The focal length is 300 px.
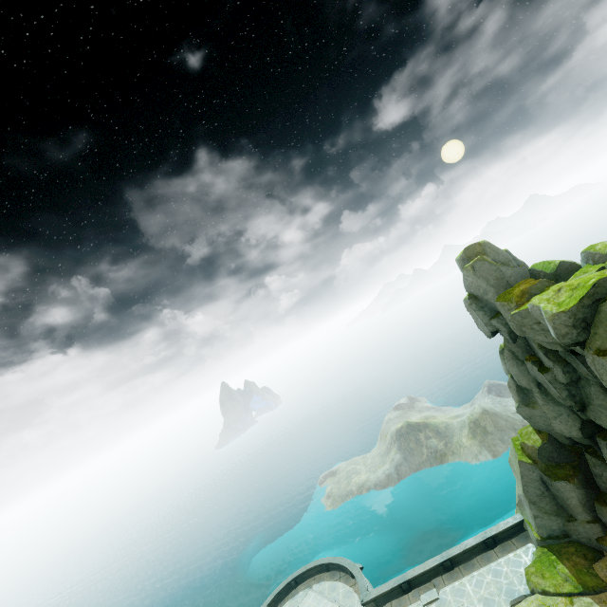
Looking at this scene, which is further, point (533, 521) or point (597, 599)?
point (533, 521)

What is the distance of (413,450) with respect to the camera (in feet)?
191

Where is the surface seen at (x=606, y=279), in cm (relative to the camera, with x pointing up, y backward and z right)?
(97, -1219, 1217)

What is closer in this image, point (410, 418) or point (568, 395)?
point (568, 395)

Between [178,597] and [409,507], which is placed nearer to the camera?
[409,507]

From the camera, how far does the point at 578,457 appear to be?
68.0ft

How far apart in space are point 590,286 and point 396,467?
2222 inches

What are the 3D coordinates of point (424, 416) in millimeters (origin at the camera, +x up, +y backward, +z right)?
(-26374, -70625, 28140)

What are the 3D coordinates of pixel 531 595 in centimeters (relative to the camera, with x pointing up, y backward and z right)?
(-1835, -1909, 1435)

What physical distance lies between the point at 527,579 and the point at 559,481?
640 centimetres

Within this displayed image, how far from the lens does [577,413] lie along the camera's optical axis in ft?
60.8

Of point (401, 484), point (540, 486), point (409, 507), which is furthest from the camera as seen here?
point (401, 484)

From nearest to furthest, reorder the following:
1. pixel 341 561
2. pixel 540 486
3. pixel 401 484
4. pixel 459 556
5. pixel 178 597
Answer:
pixel 540 486 → pixel 459 556 → pixel 341 561 → pixel 401 484 → pixel 178 597

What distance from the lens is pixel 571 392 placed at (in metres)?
17.2

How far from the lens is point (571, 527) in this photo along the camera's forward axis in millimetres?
20047

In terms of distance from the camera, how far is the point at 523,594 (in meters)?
19.4

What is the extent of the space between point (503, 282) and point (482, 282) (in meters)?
1.13

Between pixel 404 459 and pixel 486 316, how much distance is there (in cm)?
4851

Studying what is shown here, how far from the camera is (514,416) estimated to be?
173 feet

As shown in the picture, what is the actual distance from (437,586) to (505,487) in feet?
97.6

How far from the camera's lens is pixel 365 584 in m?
25.3

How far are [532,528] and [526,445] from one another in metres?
5.88

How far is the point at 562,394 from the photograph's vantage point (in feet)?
57.5
